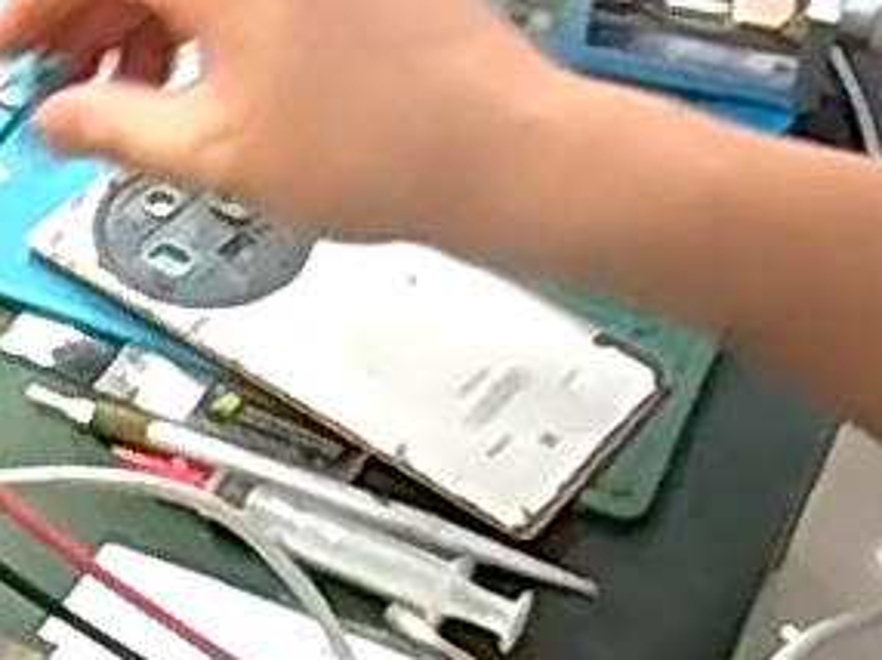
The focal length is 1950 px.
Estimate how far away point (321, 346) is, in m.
0.510
